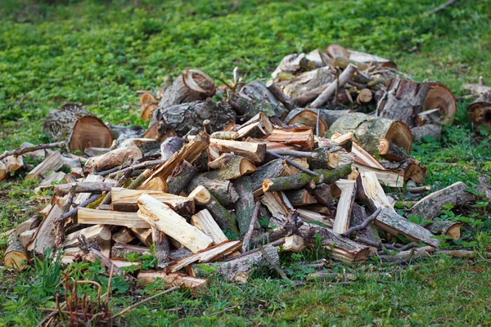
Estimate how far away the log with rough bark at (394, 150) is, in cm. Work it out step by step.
Opposite edges: (379, 139), (411, 157)
Physical span ≈ 40.2 cm
Span in the image = √((411 − 379)² + (157 − 139)²) = 37 px
Focal length ≈ 560 px
Distance from the camera = focal length × physical span / span in the image = 560 × 40.2 / 37 = 608.4 cm
